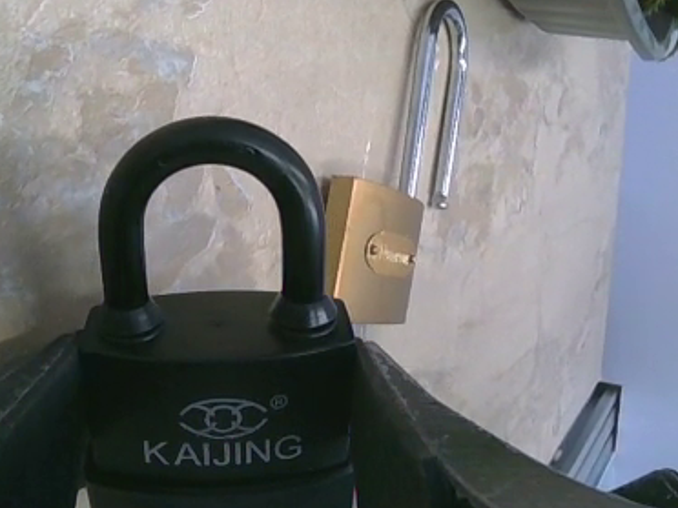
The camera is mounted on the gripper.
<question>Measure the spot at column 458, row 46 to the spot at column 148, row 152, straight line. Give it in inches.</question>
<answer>My estimate is 8.3 in.</answer>
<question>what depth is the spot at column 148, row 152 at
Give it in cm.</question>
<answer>11.6 cm.</answer>
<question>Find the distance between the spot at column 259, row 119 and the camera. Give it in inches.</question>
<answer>Around 7.7 in.</answer>
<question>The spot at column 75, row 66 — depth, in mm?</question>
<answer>Roughly 140 mm.</answer>
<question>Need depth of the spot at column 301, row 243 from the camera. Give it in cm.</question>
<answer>The camera is 12.8 cm from the spot at column 301, row 243.</answer>
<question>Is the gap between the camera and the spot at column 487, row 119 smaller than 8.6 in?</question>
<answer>No</answer>
